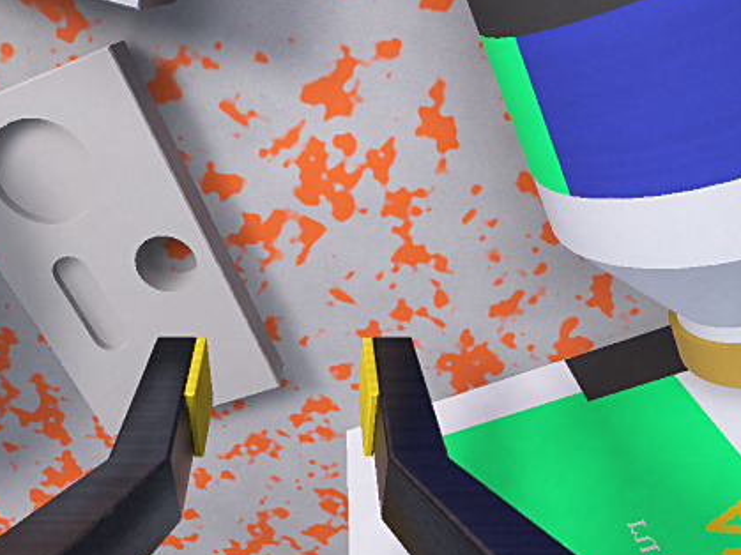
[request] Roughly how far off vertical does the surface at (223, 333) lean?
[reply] 90 deg
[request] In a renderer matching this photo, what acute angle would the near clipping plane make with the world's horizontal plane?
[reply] 28 deg
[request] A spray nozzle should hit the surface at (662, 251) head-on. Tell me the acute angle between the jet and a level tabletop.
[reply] 50 deg
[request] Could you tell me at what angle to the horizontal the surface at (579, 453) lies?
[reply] 90 deg
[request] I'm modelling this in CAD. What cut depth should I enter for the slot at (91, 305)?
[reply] 3 mm
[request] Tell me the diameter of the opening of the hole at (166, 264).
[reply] 18 mm
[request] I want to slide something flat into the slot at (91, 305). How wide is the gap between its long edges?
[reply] 11 mm
